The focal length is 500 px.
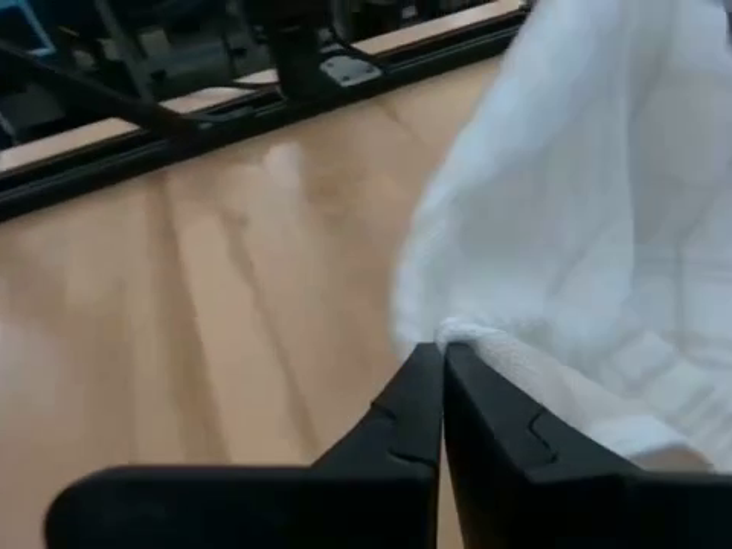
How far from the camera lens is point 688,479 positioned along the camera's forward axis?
0.034 m

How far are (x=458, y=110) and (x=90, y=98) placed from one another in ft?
1.155

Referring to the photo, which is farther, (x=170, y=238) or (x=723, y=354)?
(x=170, y=238)

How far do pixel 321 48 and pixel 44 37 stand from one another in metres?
1.965

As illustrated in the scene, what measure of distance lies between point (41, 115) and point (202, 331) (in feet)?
7.836

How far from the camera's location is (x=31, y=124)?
2.221 m

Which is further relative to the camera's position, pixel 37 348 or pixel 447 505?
pixel 37 348

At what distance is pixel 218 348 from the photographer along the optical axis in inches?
12.83

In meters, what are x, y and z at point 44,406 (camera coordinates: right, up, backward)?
(-0.199, -0.082, -0.318)

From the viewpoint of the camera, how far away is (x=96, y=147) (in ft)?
1.767

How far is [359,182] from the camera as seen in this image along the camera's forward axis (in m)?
0.441

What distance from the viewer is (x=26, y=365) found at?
0.349m

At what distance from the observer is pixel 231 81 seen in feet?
2.110

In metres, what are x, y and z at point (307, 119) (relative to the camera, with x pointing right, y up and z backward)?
(-0.063, 0.171, -0.551)

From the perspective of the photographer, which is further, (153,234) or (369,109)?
(369,109)

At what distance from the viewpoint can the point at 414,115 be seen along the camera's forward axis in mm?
514

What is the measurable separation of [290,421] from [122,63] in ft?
8.208

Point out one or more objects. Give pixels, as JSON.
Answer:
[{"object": "towel", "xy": [476, 339]}]
